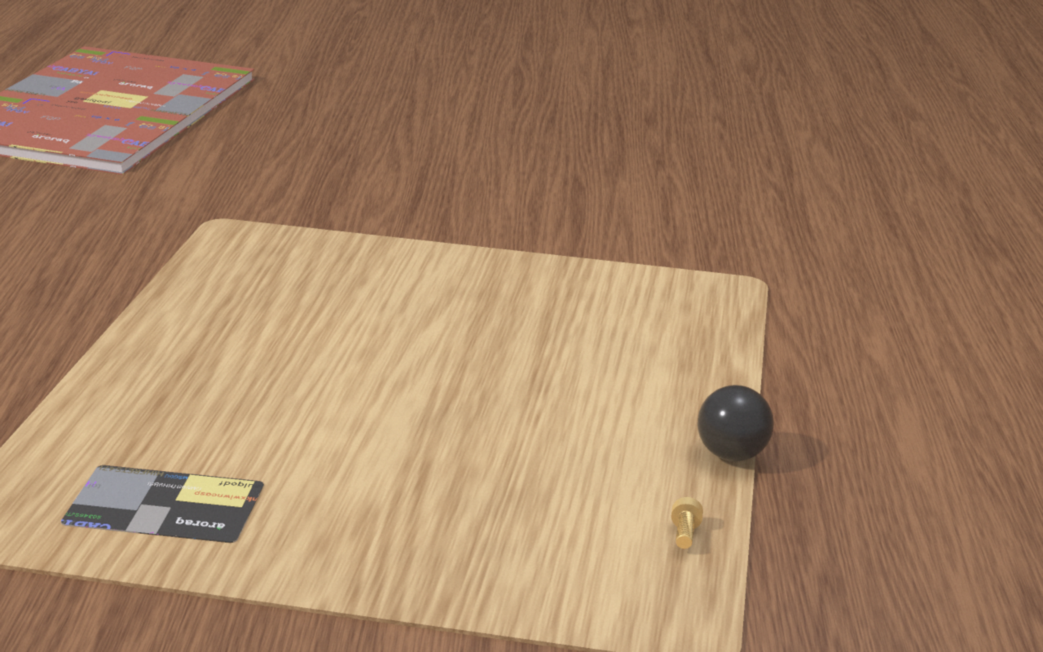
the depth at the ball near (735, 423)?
~81.5 centimetres.
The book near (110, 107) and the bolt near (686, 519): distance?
~68.9 centimetres.
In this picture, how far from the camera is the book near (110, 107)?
~126.0 centimetres.
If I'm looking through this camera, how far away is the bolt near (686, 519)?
~76.8 centimetres.
